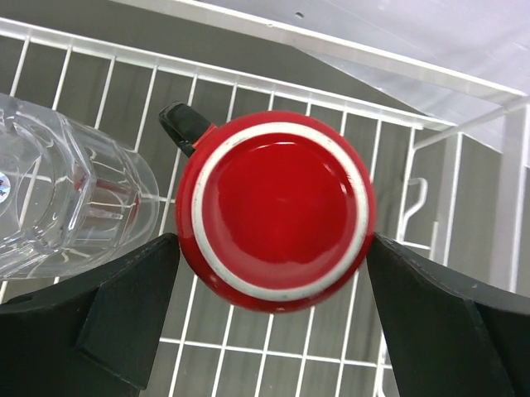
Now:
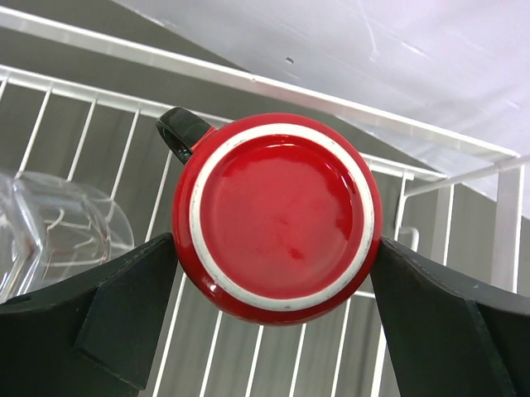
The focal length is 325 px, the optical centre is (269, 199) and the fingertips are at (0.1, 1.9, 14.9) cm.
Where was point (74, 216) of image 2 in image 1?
[110, 159]
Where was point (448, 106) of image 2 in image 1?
[457, 54]
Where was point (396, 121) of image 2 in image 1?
[406, 63]
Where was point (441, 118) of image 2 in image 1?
[451, 65]
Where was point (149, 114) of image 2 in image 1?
[166, 70]
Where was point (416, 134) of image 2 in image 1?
[426, 78]
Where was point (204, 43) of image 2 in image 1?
out of view
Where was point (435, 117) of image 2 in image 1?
[444, 64]
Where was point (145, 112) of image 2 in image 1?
[162, 67]
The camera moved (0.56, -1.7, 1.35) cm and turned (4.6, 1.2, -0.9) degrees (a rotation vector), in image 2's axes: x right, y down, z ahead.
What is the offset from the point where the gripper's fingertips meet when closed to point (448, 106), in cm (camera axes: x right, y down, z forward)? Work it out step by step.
Match in image 1: (457, 54)
Lens distortion: too large to triangulate
Depth ≈ 20.0 cm
Right of the camera ≈ 11.2 cm
Down from the camera ≈ -5.8 cm
Offset = (right, down, depth) − fingertips = (11.2, -5.8, 20.0) − (0.1, 1.9, 14.9) = (11.1, -7.7, 5.1) cm
Would the fingertips close on that exact spot? no
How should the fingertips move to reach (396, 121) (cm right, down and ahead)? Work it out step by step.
Match in image 1: (406, 63)
Lens distortion: small
Without the rotation = (406, 63) rotated by (-4.6, -1.2, 0.9) degrees = (396, 96)
Parallax in y = 96 − 121 = -25 px
Pixels from centre = 96 − 199 = -103 px
Depth = (focal length × move down − pixels from centre × move ahead) / parallax = (325 × (-1.7) − (-103) × 1.35) / (-25) = (-552.5 − (-139.05)) / (-25) = -413.45 / (-25) = 16.5 cm
Right of the camera = (x − centre x) × depth / focal length = (396 − 269) × 16.5 / 325 = 6.4 cm
Down from the camera = (y − centre y) × depth / focal length = (121 − 199) × 16.5 / 325 = -4.0 cm
Offset = (right, down, depth) − fingertips = (6.4, -4.0, 16.5) − (0.1, 1.9, 14.9) = (6.3, -5.9, 1.6) cm
Would the fingertips close on that exact spot? no
